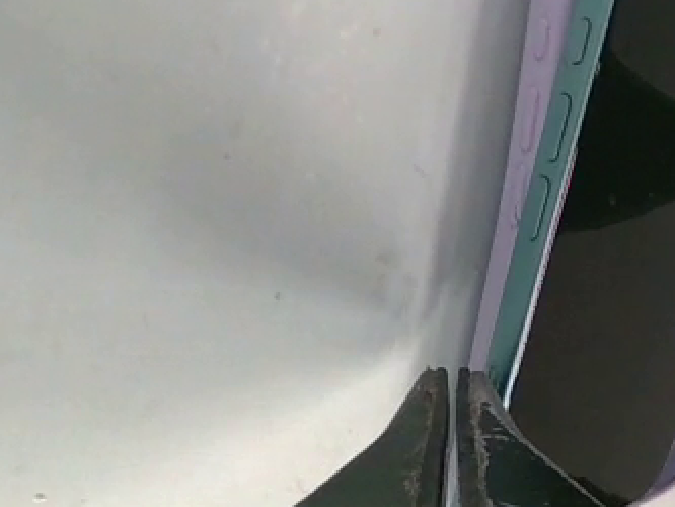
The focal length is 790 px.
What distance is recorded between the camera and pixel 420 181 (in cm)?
14.5

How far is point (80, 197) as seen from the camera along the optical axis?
12.4cm

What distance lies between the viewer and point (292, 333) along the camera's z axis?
0.484 feet

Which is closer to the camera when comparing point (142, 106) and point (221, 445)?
point (142, 106)

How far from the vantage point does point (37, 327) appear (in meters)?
0.130

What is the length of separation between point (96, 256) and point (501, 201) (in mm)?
74

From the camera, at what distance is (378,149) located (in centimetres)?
13.9

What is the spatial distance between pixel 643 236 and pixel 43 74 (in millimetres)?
112

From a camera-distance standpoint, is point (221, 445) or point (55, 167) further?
point (221, 445)

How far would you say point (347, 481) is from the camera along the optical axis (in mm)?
91

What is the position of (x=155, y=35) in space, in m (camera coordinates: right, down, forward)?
(-0.025, -0.031, 0.119)

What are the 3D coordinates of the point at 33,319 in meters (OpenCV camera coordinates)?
(-0.046, 0.010, 0.129)

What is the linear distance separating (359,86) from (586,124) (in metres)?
0.042

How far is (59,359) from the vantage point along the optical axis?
0.437 ft

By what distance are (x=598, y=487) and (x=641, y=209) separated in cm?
7.2

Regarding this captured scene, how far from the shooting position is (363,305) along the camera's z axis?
15.1 cm

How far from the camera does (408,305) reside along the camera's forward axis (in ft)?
0.508

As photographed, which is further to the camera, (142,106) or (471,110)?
(471,110)

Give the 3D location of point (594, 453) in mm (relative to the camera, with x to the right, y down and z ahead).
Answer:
(60, 47, 178)

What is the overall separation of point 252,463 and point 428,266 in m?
0.051

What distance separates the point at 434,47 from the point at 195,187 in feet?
0.152
